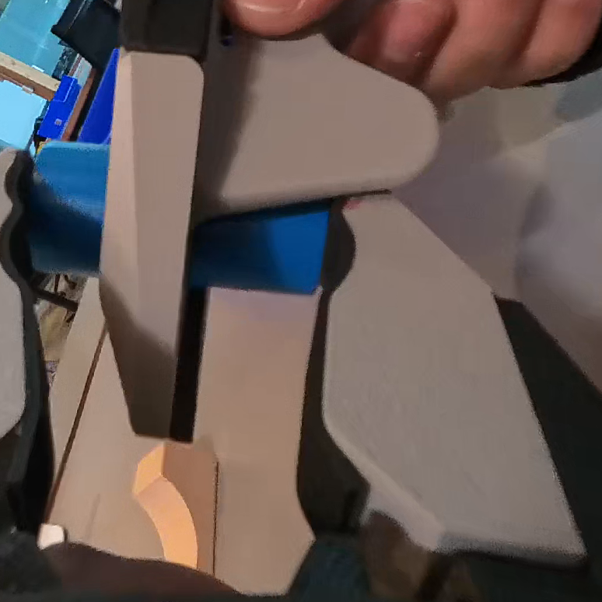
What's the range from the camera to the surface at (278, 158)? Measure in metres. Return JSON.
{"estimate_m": 0.112}

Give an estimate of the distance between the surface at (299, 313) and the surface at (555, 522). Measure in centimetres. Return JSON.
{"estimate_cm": 22.5}

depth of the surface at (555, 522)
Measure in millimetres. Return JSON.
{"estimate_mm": 73}

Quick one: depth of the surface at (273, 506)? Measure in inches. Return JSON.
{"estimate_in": 10.2}

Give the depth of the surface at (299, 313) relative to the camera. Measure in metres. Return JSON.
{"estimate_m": 0.296}

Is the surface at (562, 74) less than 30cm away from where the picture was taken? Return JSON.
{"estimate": true}

